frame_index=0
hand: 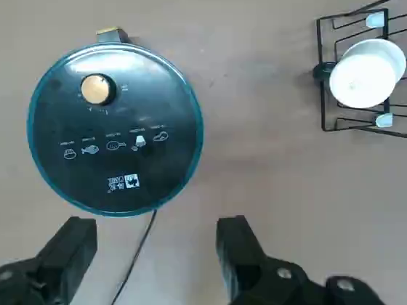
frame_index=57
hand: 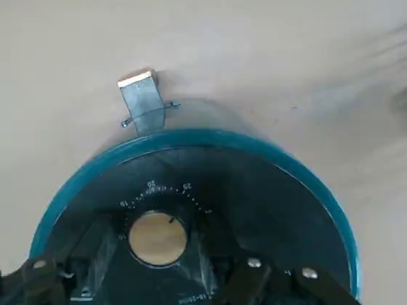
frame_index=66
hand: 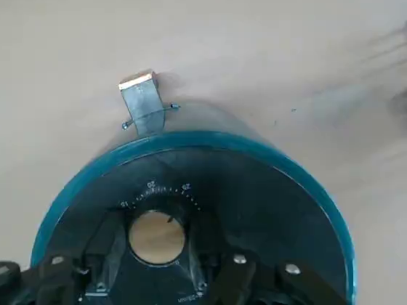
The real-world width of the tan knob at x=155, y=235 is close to 3.0 centimetres.
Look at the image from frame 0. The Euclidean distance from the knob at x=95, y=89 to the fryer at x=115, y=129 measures 5.3 centimetres.
